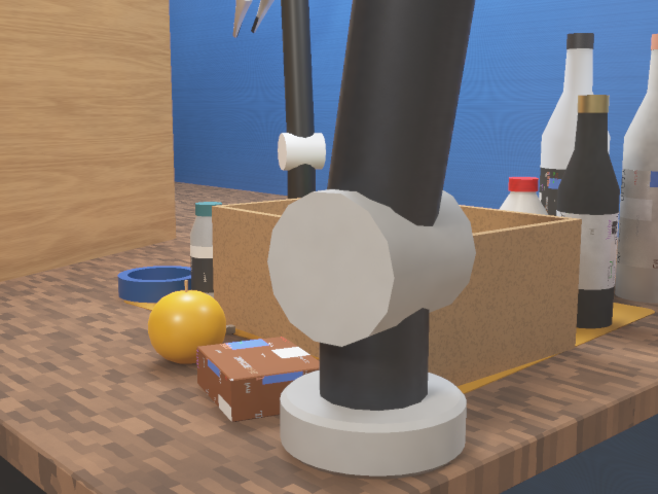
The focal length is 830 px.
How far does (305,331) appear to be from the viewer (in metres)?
0.510

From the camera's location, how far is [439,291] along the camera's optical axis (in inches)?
20.46

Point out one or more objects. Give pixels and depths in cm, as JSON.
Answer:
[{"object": "box", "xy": [251, 375], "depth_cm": 59.2}, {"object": "bottle", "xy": [596, 210], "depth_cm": 81.3}]

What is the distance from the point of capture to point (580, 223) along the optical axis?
746 millimetres

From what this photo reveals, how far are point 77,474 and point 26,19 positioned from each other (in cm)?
74.8

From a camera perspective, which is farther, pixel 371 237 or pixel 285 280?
pixel 285 280

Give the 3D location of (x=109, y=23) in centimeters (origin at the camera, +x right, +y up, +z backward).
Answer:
(-32.2, 32.8, -121.5)

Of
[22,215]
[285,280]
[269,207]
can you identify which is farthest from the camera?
[22,215]

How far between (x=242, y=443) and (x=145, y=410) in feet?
0.323

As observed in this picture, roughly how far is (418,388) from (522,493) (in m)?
1.228

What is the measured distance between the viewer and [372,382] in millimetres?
511

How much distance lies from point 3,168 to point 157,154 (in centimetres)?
32.7

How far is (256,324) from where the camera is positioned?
31.68 inches

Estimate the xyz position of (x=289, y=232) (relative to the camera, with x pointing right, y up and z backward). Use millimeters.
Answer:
(-24, 9, -507)

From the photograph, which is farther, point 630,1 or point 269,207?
point 630,1

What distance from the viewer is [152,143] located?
1.330 metres

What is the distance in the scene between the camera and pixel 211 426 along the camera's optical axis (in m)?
0.580

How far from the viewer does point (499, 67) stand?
5.153 feet
